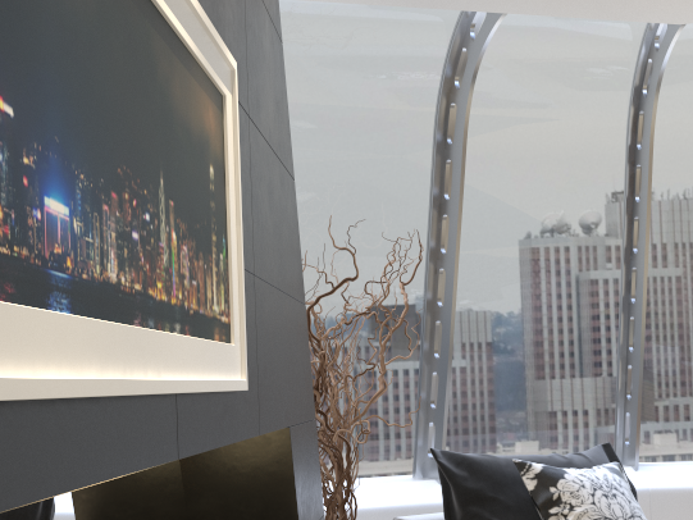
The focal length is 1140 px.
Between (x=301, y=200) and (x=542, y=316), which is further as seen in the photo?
(x=542, y=316)

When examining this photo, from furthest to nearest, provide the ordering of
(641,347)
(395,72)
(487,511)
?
(641,347)
(395,72)
(487,511)

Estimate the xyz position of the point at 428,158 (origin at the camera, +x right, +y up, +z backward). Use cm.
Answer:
(45, 55, -623)

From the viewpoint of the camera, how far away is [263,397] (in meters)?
3.16

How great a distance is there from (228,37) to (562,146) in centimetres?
383

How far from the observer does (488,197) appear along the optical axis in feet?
20.9

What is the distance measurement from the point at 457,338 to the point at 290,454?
2.89 metres

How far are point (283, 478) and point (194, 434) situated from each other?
1.54 meters

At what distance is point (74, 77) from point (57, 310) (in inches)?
13.4

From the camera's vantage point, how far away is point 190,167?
2.32m

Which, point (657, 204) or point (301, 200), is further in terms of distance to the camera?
point (657, 204)

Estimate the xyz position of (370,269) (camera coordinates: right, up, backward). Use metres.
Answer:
(0.14, -0.05, -6.26)

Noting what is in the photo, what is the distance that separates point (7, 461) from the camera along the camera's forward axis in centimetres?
129

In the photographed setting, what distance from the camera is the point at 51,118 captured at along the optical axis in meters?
1.50

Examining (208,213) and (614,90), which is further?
(614,90)

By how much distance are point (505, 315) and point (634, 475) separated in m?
1.22

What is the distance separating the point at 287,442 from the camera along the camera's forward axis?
12.1ft

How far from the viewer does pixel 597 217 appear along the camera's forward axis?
6.55 metres

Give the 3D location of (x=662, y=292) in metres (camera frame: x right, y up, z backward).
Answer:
(1.87, -0.19, -6.64)

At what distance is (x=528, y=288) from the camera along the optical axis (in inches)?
257

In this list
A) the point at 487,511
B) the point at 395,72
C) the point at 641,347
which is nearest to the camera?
the point at 487,511

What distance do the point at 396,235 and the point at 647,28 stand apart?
174 cm

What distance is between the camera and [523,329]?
6563 mm
